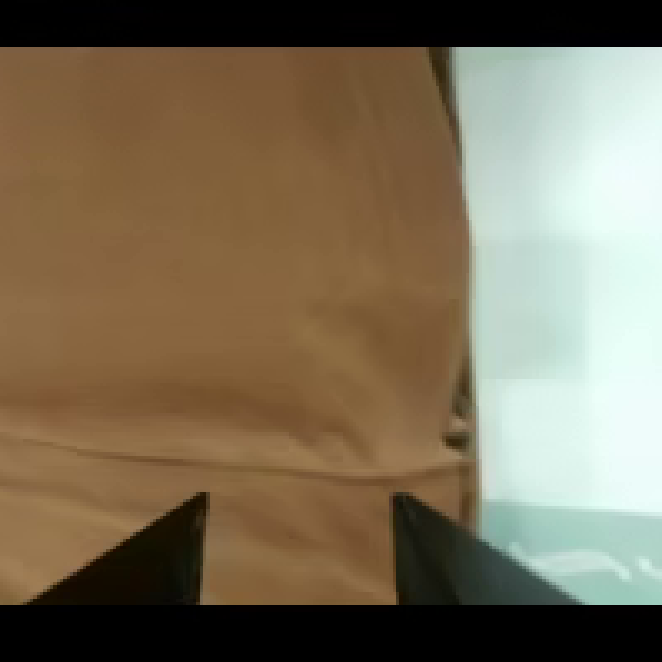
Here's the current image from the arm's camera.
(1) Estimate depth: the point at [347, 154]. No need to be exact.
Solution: Around 0.21 metres
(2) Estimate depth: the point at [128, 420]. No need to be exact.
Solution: Around 0.29 metres
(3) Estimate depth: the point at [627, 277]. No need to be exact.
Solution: Around 0.20 metres
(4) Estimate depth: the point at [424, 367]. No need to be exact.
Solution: Around 0.23 metres
